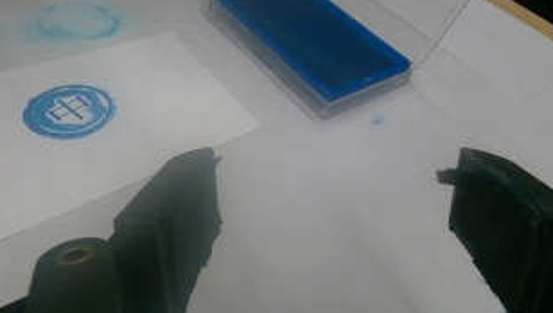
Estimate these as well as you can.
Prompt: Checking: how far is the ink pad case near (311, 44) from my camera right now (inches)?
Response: I'd say 10.7 in.

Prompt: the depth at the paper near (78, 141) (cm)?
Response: Depth: 20.4 cm.

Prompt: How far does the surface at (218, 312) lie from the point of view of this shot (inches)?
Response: 6.2 in from the camera.

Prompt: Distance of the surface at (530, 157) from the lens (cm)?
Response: About 25.2 cm.

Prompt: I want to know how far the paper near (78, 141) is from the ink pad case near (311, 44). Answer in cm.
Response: I get 15.8 cm.

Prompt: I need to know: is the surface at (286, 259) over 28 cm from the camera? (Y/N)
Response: N.

